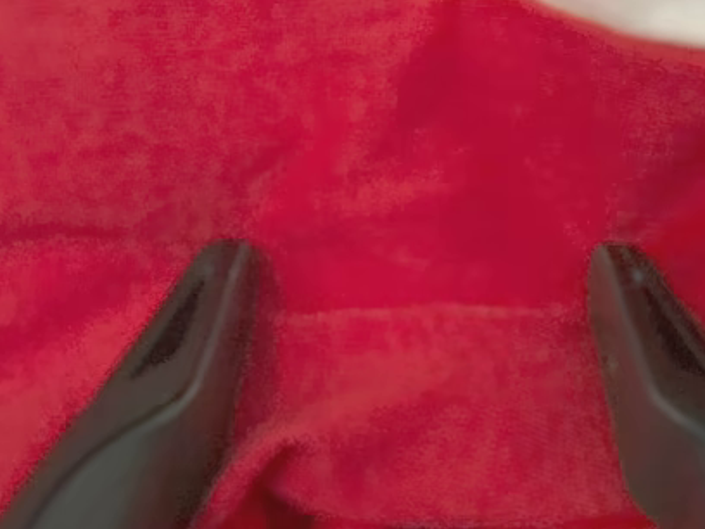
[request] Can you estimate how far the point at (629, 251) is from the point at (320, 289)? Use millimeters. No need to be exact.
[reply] ~38 millimetres
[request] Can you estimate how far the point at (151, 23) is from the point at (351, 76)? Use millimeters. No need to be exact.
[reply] ~25 millimetres
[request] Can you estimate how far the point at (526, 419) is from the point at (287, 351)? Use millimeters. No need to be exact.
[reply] ~30 millimetres
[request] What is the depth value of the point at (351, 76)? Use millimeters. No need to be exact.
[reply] I'd estimate 98 millimetres.
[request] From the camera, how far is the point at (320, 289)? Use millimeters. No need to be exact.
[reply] Around 107 millimetres.
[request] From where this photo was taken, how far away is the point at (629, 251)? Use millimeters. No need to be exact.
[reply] 97 millimetres from the camera.
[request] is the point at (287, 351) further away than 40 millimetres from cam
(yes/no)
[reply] Yes.
